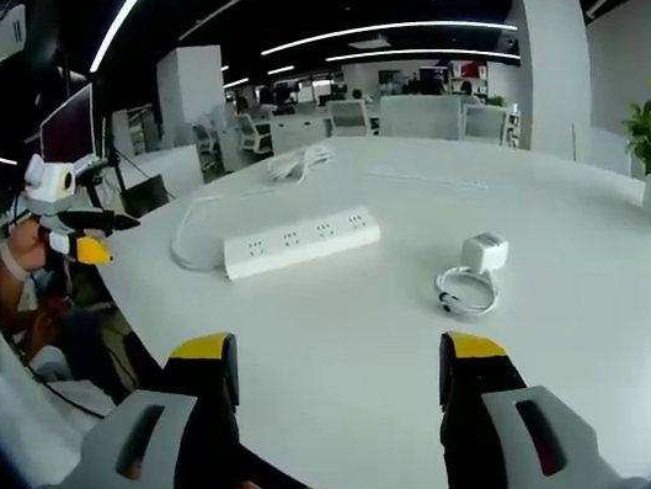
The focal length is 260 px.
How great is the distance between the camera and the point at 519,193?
42.7 cm

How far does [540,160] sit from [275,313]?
3.151 feet

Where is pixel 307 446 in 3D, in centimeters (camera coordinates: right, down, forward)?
(-1.4, 13.6, 13.6)

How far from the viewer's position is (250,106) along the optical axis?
4.562 m

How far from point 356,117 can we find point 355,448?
2854 mm

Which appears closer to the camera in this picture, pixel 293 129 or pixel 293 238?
pixel 293 238

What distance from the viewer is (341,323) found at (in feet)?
0.764

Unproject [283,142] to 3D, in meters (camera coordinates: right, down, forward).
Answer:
(-0.531, -1.261, 3.034)

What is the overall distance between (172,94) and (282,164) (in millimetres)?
4241

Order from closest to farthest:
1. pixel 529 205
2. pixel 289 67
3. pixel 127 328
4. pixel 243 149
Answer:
pixel 127 328
pixel 529 205
pixel 243 149
pixel 289 67

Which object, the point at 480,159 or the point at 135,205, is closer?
the point at 480,159

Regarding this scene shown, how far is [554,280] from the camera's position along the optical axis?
0.217 m

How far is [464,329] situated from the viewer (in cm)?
20.1

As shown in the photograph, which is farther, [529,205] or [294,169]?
[294,169]

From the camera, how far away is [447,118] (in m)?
1.160

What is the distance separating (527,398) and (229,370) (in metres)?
0.102

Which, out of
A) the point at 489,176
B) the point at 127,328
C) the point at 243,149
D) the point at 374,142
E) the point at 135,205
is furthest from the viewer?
the point at 243,149

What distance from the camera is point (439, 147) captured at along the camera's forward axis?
837 mm

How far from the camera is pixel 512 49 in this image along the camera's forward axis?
2817mm

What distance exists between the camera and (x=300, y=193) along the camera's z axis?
53.7 centimetres

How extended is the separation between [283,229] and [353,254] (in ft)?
0.317

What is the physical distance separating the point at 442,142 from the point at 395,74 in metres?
4.397

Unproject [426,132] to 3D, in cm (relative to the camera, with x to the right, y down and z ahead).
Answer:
(54.5, -60.3, 124.3)
